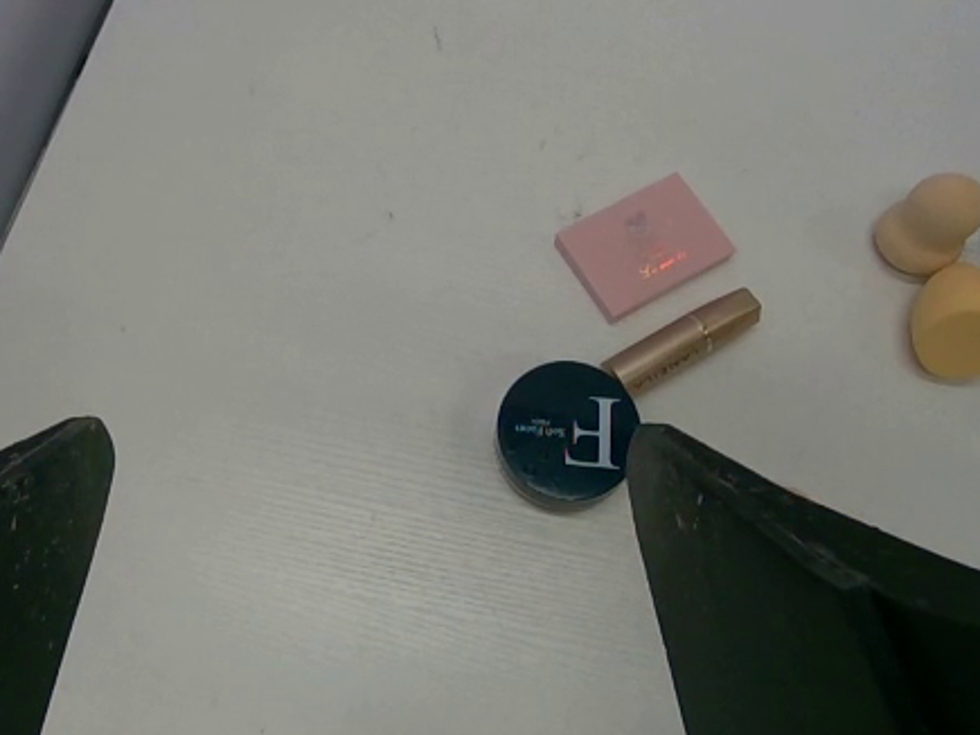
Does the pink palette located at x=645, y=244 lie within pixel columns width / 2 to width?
Yes.
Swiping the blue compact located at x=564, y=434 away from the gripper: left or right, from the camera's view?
Right.
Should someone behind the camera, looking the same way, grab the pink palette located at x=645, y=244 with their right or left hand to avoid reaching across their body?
Right.
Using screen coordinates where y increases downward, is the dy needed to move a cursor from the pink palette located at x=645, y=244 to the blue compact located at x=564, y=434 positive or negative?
Positive.
